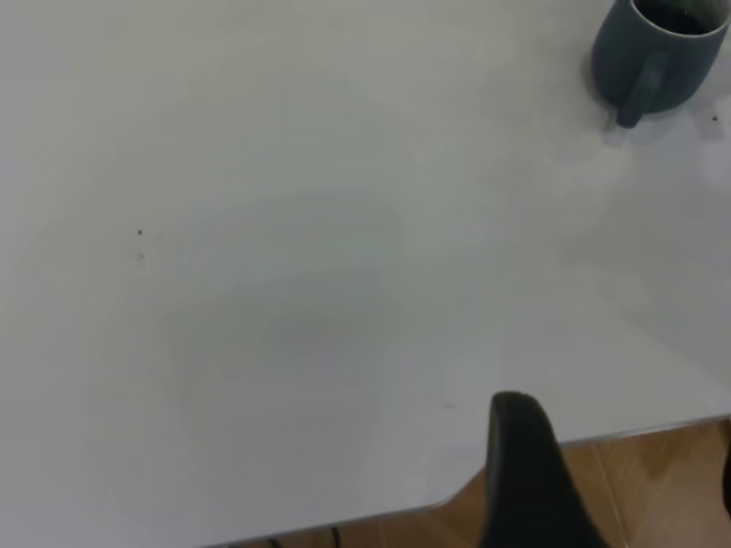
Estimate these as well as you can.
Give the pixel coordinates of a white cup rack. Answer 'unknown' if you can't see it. unknown
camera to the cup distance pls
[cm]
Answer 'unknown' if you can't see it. 52 centimeters
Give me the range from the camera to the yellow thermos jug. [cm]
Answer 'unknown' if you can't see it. unknown
